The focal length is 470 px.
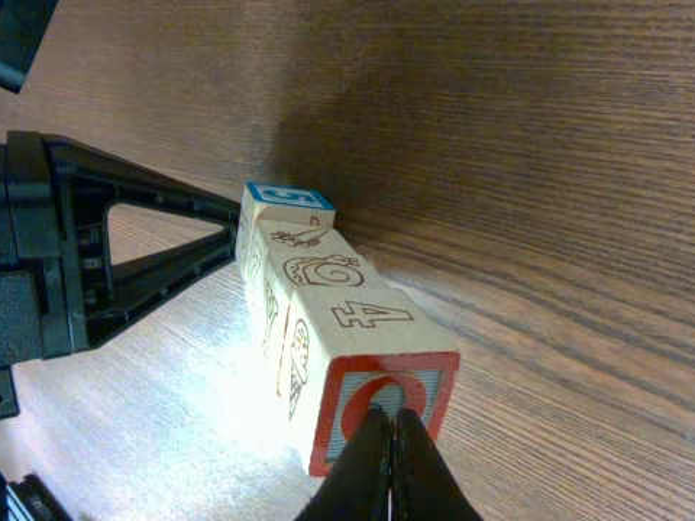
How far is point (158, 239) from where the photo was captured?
0.945ft

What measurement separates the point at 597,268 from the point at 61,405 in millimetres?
453

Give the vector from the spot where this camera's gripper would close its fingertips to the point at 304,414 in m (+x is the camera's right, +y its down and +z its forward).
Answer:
(-0.016, -0.003, 0.002)

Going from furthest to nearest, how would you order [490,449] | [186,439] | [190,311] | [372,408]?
[186,439]
[190,311]
[490,449]
[372,408]

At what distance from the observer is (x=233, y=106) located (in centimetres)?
22.8

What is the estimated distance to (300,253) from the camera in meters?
0.140

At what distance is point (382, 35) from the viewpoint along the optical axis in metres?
0.170

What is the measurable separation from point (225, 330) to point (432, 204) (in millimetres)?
142

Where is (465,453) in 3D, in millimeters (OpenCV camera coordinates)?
(43, 71, 168)

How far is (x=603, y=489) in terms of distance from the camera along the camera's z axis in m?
0.138

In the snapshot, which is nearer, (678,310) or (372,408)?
(372,408)

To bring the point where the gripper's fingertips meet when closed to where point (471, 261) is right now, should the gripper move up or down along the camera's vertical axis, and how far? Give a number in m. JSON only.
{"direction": "up", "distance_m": 0.034}

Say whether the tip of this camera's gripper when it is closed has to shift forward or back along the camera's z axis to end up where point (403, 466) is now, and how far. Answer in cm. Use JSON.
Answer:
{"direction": "back", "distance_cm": 2.6}

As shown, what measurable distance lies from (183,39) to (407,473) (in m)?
0.251

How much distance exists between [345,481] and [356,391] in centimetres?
2.7

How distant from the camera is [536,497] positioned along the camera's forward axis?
5.99 inches

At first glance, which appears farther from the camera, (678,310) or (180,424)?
(180,424)

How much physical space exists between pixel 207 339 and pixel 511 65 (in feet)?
0.679

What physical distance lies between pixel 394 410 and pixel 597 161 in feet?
0.300

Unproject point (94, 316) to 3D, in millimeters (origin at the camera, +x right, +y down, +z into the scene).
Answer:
(-85, 19, 166)

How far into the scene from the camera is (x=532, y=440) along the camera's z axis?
151mm

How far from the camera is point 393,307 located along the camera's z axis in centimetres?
11.0

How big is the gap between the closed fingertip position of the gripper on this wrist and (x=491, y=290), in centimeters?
7.6

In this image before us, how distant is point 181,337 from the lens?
0.932 ft

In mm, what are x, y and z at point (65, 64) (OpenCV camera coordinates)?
(-194, -136, 339)

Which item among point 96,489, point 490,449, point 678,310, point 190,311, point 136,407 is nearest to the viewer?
point 678,310

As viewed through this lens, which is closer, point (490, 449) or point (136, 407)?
point (490, 449)
